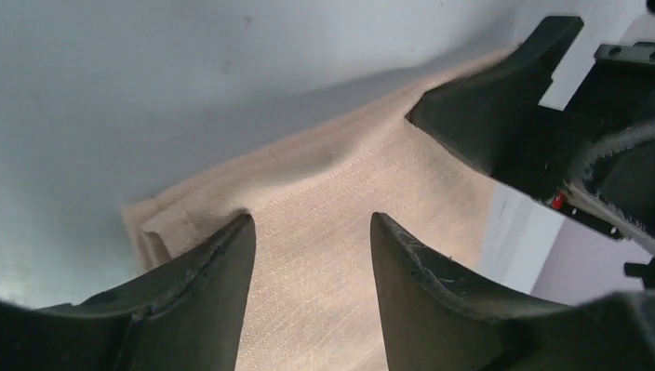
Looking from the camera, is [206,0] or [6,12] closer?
[6,12]

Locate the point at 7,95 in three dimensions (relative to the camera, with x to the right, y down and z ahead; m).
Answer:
(-0.070, -0.020, 0.083)

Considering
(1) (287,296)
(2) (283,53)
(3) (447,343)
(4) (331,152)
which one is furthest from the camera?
(1) (287,296)

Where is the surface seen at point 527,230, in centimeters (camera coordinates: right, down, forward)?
(23.8, 5.3, 49.0)

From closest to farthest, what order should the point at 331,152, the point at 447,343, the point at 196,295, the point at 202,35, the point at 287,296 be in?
the point at 447,343
the point at 196,295
the point at 202,35
the point at 331,152
the point at 287,296

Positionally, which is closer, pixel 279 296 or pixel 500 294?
pixel 500 294

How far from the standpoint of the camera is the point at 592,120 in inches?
8.11

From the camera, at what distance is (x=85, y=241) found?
109 mm

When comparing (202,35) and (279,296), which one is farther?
(279,296)

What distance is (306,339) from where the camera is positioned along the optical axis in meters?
0.22

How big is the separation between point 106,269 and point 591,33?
41.9 centimetres

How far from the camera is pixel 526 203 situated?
0.44 m

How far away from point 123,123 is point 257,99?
1.72 inches

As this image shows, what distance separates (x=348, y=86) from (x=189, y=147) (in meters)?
0.07

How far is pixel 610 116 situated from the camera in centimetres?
21.1

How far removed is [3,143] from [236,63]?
64 mm

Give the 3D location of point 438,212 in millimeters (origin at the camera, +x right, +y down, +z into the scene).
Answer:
(72, 17, 264)

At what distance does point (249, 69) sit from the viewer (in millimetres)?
125

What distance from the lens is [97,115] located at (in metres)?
0.10

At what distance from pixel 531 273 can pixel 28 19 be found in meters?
0.70

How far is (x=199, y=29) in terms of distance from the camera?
0.11 m

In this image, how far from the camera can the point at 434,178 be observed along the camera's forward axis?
246 mm

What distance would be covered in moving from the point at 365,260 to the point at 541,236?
0.44 meters
